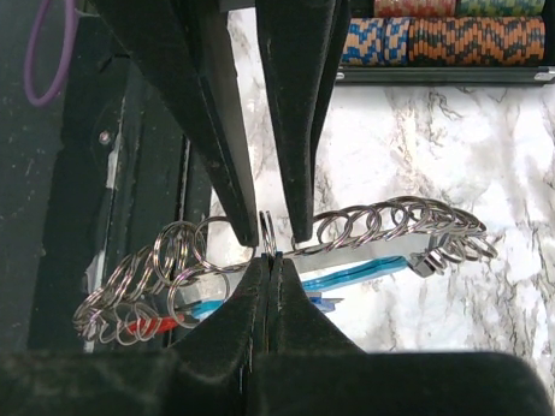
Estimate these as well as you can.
(1) Any idea how far point column 31, row 43 is from point column 202, row 355 in inches? Digits only.
Solution: 20.1
(2) Tell me how far into the scene point column 230, row 102 sits, measured from the camera. Give it in inches. Digits only.
Solution: 5.4
(3) Point column 202, row 355 is how far from the camera in inches? Digits only.
Solution: 3.1
